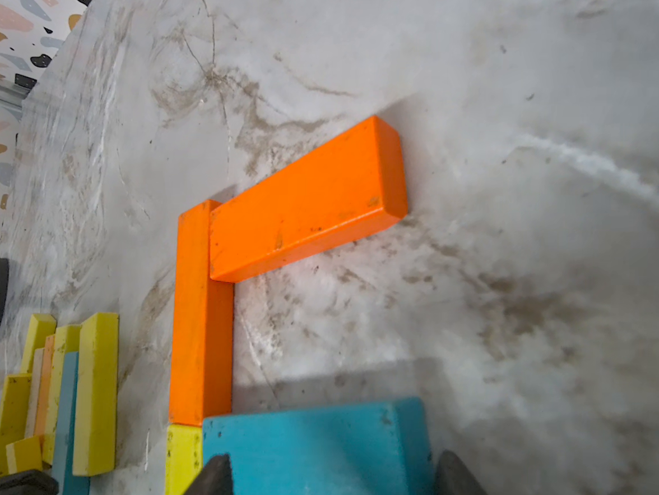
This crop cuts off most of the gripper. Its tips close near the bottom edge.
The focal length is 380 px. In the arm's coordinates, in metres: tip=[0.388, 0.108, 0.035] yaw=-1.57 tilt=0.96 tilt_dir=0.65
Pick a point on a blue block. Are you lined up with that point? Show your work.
Blue block: pixel (316, 462)
Spot straight below the gripper: (349, 471)
Offset right in the picture ≈ -0.012 m
Offset up in the picture ≈ 0.001 m
Picture right, in the arm's axes = (cos(yaw), sin(yaw)) = (cos(-1.57), sin(-1.57)) = (0.001, -1.000)
Picture up, in the arm's axes = (-sin(yaw), cos(yaw)) = (1.000, 0.001)
Move = offset right * picture right + offset up * picture up = -0.012 * (0.001, -1.000) + 0.001 * (1.000, 0.001) = (0.001, 0.012) m
Goal = tip + move = (0.388, 0.108) + (0.001, 0.012) = (0.389, 0.120) m
Length of the move = sqrt(0.001^2 + 0.012^2) = 0.012 m
Lined up (within 0.02 m)? 0.012 < 0.02, so yes
